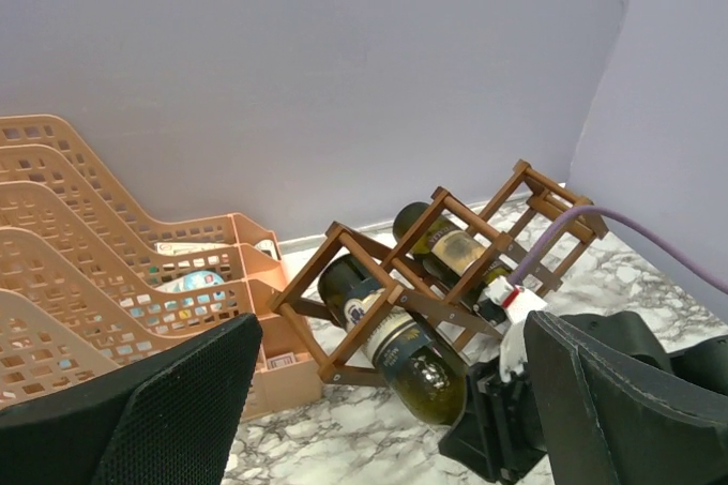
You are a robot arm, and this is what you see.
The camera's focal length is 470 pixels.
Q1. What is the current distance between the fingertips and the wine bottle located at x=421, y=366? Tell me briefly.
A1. 30.6 centimetres in a straight line.

